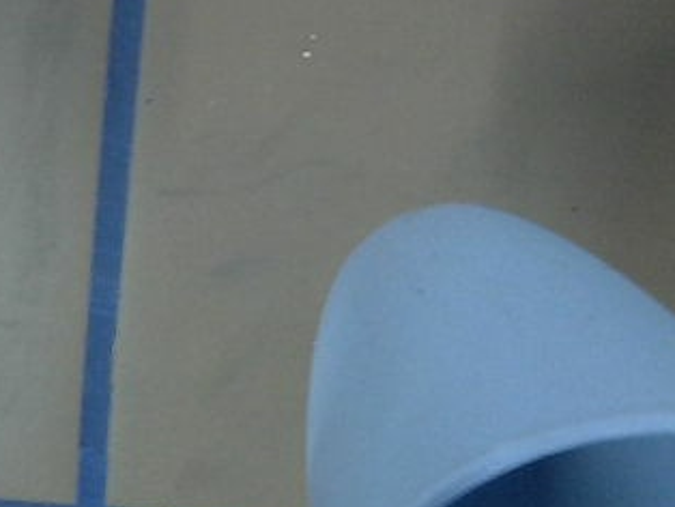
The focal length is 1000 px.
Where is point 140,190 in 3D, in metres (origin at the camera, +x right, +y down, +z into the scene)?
(-0.061, -0.020, 0.307)

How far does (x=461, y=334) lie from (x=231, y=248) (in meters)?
0.173

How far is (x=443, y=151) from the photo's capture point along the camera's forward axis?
0.316m

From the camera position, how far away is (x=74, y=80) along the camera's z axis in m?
0.294

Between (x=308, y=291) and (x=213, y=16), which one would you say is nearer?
(x=213, y=16)

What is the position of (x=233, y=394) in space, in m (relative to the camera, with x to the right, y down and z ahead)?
(-0.035, 0.047, 0.332)

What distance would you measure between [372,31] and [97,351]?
0.134 m

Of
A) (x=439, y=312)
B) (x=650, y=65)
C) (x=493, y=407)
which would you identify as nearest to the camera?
(x=493, y=407)

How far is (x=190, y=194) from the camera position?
12.18 inches

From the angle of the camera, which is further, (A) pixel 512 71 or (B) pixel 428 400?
(A) pixel 512 71

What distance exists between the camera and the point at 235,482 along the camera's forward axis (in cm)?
34.2

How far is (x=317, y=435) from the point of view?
0.551ft

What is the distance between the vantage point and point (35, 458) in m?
0.329

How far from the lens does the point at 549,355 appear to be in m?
0.142

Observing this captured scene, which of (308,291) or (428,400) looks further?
(308,291)

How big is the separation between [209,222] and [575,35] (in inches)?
4.96

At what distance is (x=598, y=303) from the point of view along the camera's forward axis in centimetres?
16.1

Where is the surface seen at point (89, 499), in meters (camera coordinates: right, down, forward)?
(-0.084, 0.084, 0.336)

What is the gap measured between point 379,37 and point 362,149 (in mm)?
35

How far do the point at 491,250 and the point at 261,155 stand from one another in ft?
0.466

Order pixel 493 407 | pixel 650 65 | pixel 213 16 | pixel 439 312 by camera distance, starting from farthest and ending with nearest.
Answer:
pixel 650 65 > pixel 213 16 > pixel 439 312 > pixel 493 407

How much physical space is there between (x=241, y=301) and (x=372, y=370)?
168mm

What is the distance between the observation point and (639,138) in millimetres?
323
